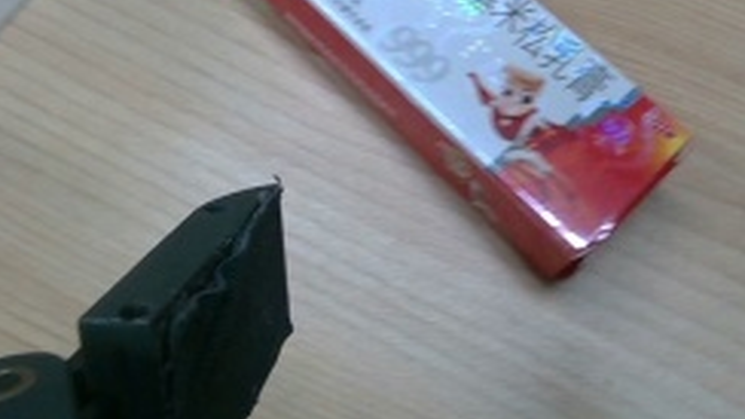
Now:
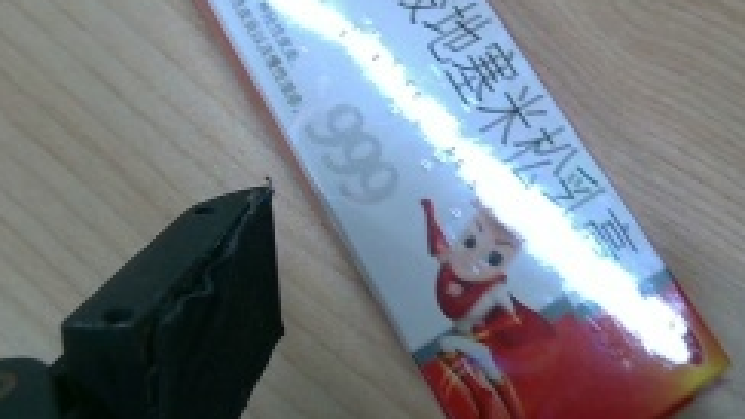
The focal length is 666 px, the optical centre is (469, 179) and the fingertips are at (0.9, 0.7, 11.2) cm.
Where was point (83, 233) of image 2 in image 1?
[205, 176]
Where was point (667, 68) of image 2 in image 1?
out of view
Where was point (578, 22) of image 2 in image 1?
out of view
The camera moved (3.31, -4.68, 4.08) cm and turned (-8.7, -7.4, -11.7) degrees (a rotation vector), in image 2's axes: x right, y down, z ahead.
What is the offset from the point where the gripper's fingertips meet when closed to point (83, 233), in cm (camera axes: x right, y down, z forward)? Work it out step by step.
Match in image 1: (205, 176)
Lens distortion: small
Without the rotation = (205, 176) rotated by (8.7, 7.4, 11.7) degrees = (312, 33)
Parallax in x = 312 - 83 = 229 px
Pixels from centre = 312 - 469 = -157 px
Depth = (focal length * move right - pixels from centre * move ahead) / parallax = (666 * 3.31 - (-157) * 4.08) / 229 = (2204.46 - (-640.56)) / 229 = 2845.02 / 229 = 12.4 cm
Right of the camera = (x - centre x) * depth / focal length = (83 - 469) * 12.4 / 666 = -7.2 cm
Down from the camera = (y - centre y) * depth / focal length = (233 - 179) * 12.4 / 666 = 1.0 cm
Offset = (right, down, depth) - fingertips = (-7.2, 1.0, 12.4) - (0.9, 0.7, 11.2) = (-8.1, 0.3, 1.2) cm
Would closing now pinch that exact spot? no
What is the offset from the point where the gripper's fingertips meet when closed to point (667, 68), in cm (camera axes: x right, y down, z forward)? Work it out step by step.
Match in image 1: out of view, so can't triangulate
Depth by eye ≈ 13.4 cm
Right of the camera = (x - centre x) * depth / focal length = (667 - 469) * 13.4 / 666 = 4.0 cm
Down from the camera = (y - centre y) * depth / focal length = (68 - 179) * 13.4 / 666 = -2.2 cm
Offset = (right, down, depth) - fingertips = (4.0, -2.2, 13.4) - (0.9, 0.7, 11.2) = (3.1, -2.9, 2.2) cm
Would closing now pinch that exact spot? no
